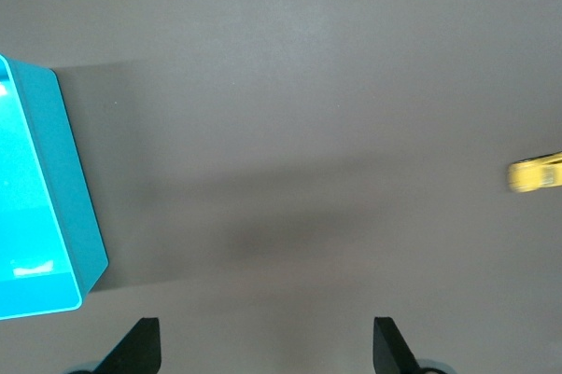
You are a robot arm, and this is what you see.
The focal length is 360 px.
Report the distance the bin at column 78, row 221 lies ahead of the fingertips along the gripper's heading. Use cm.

Projected onto the approach axis, the distance from the fingertips to the bin at column 78, row 221 comes to 32.8 cm.

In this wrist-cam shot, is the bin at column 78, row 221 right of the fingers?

No

